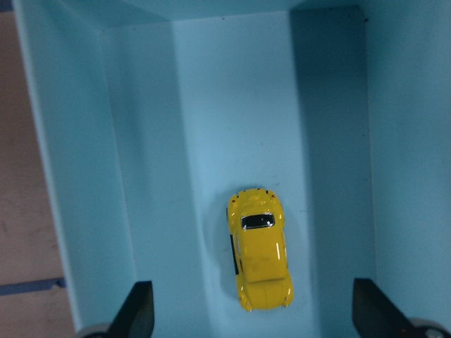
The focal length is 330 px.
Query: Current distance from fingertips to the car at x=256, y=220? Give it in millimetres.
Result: The gap is 97 mm.
